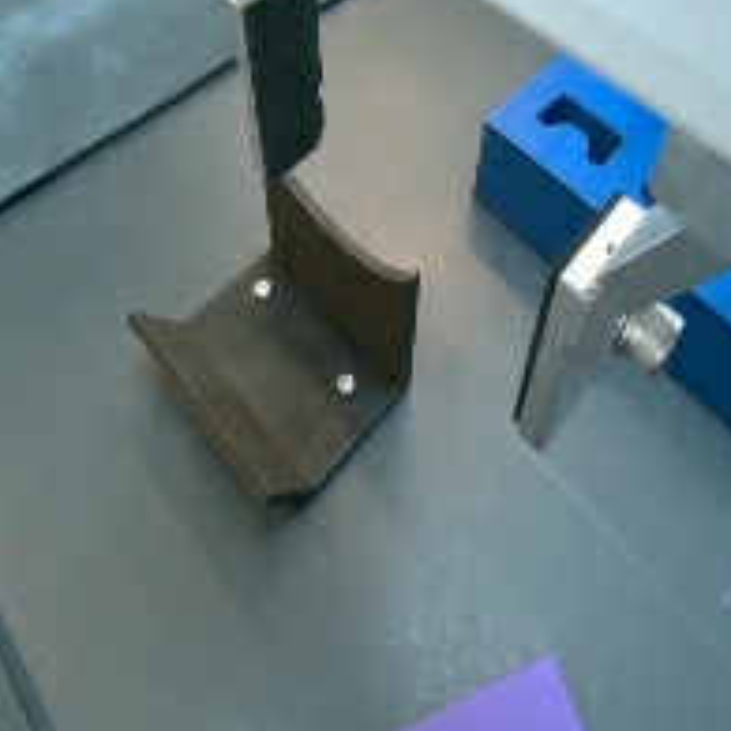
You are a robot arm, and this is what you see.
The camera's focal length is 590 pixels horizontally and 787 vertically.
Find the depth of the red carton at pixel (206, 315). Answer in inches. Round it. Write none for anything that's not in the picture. none
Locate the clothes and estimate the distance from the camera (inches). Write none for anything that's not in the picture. none
